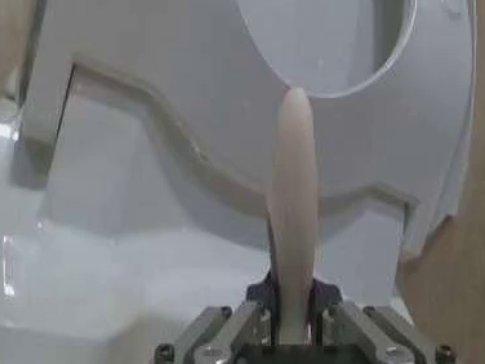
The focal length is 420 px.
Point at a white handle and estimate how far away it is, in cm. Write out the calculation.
Pixel: (290, 186)
Opposite edges: (268, 216), (317, 216)
Size in the image = 317 - 268 = 49 px
Actual size ~ 2.1 cm
Depth = focal length * actual size / size in the image = 420 * 2.1 / 49 = 18.0 cm
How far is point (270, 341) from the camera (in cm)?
16.7
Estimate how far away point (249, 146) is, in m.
0.343
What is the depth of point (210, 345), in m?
0.131
